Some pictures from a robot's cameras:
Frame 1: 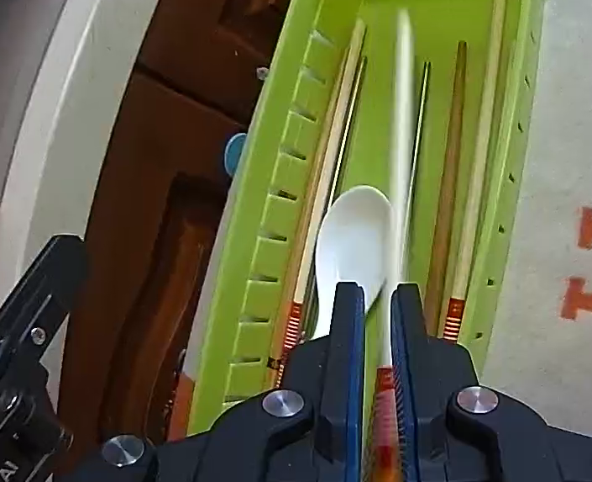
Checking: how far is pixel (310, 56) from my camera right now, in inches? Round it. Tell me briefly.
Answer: 10 inches.
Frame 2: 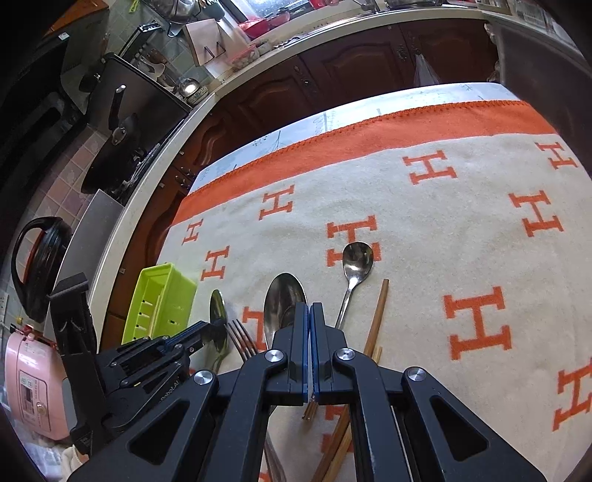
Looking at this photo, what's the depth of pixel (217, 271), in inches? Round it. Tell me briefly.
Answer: I'd say 10 inches.
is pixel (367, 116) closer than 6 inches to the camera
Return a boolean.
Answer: False
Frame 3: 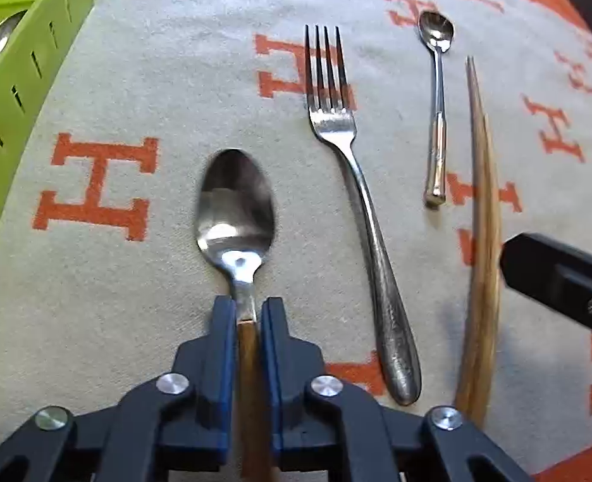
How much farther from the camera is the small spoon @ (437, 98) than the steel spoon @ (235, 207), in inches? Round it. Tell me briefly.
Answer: About 2 inches.
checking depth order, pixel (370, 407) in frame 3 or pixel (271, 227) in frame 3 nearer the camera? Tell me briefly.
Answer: Pixel (370, 407) in frame 3 is nearer the lens.
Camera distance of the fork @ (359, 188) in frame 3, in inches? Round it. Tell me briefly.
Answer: Its depth is about 6 inches.
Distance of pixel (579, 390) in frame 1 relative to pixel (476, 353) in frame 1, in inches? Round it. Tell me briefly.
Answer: Best guess: 2 inches.
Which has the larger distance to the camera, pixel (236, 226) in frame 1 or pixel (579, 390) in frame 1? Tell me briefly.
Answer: Pixel (236, 226) in frame 1, by depth.
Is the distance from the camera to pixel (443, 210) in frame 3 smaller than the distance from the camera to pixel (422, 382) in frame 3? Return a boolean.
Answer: False
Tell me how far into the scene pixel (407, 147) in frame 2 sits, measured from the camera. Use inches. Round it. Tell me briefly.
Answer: It's roughly 8 inches from the lens.
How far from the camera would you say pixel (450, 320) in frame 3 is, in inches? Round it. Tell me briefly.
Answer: It's roughly 6 inches from the lens.
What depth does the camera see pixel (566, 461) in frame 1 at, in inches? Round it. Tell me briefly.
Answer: The camera is 3 inches from pixel (566, 461) in frame 1.
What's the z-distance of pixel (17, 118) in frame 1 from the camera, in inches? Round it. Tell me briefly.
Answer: Looks like 11 inches.
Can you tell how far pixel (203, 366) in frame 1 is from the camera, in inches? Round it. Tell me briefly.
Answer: Around 9 inches.
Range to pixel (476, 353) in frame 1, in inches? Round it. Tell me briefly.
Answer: I'd estimate 7 inches.
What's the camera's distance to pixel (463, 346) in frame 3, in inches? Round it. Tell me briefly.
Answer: Approximately 6 inches.
